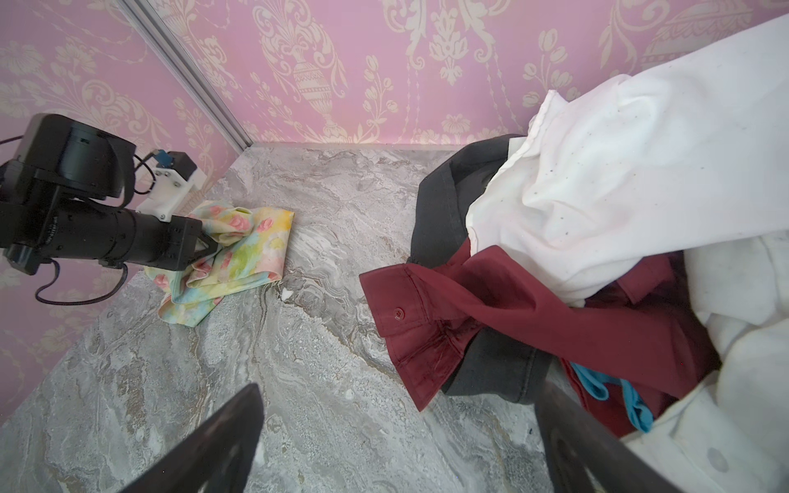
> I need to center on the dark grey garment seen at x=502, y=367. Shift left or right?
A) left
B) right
B
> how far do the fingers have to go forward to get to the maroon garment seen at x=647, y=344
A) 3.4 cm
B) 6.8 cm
B
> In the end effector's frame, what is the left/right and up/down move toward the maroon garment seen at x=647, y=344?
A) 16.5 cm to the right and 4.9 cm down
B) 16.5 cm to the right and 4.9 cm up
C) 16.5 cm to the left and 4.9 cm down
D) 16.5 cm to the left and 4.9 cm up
A
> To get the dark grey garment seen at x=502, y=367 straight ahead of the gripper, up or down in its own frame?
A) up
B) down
B
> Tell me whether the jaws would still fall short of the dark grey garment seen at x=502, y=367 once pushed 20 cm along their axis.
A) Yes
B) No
B
